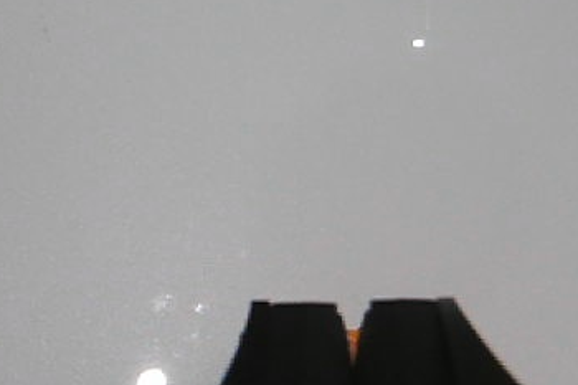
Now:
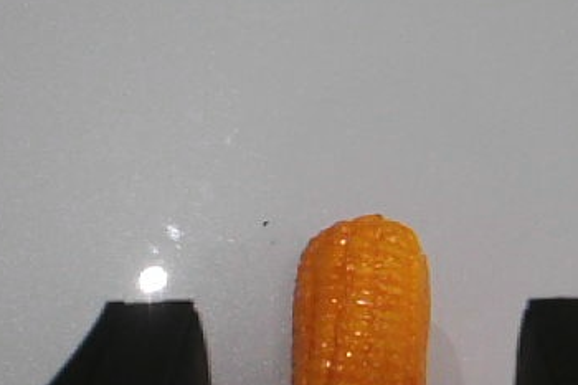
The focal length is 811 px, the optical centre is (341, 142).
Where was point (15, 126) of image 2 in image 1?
[61, 239]
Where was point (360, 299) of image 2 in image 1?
out of view
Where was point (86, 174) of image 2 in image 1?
[126, 283]
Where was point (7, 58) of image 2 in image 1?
[53, 175]
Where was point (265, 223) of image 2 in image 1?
hidden
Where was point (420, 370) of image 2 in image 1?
out of view
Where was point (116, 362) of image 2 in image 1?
on the gripper
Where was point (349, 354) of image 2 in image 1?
out of view
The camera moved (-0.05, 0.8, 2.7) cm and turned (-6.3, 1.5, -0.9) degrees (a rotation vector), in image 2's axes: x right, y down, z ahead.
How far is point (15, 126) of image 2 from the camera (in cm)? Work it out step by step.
In image 1: (61, 239)
Lens distortion: small
With the camera's turn undone = (61, 239) rotated by (6.3, -1.5, 0.9) degrees = (38, 145)
Shift in x = 38 - 15 = 23 px
Pixels from centre = 38 - 341 = -303 px
Depth = (focal length · move right - pixels from centre · move ahead) / shift = (811 · (-0.05) - (-303) · 2.7) / 23 = (-40.55 - (-818.1)) / 23 = 777.55 / 23 = 33.8 cm
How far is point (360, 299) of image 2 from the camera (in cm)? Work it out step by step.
In image 1: out of view, so can't triangulate
Estimated depth ≈ 24.4 cm
